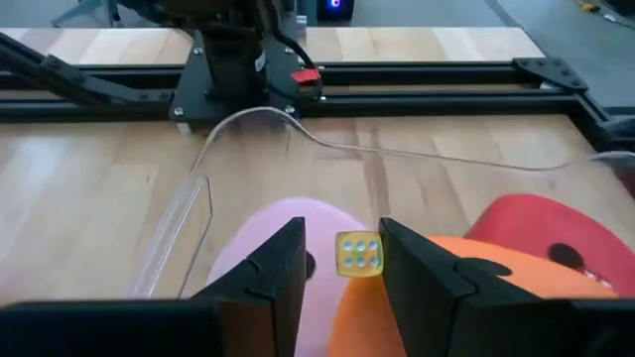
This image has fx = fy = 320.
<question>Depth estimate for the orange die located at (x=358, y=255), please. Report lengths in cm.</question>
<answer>9.9 cm</answer>
